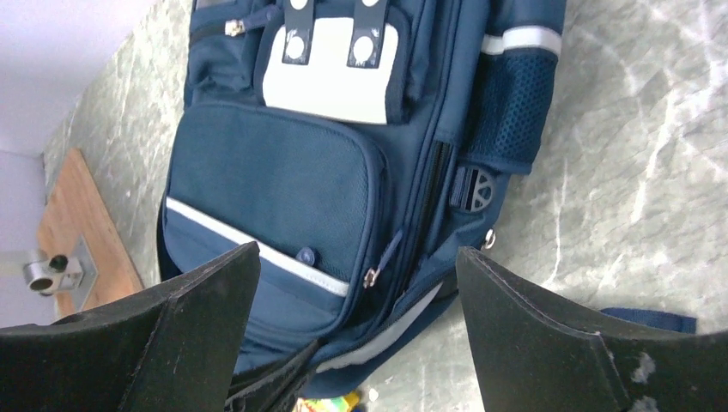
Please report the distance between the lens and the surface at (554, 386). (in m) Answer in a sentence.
Seen from the camera, the surface at (554, 386) lies at a depth of 0.069 m.
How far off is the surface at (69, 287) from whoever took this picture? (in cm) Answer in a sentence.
The camera is separated from the surface at (69, 287) by 61.1 cm.
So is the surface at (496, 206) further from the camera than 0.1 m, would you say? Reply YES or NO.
YES.
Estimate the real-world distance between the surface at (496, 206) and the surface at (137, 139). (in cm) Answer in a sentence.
A straight line from the surface at (496, 206) to the surface at (137, 139) would be 57.7 cm long.
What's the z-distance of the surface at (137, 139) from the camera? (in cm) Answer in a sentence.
Looking through the camera, the surface at (137, 139) is about 58.3 cm away.
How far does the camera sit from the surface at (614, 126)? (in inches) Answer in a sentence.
In camera coordinates, the surface at (614, 126) has a depth of 9.5 in.
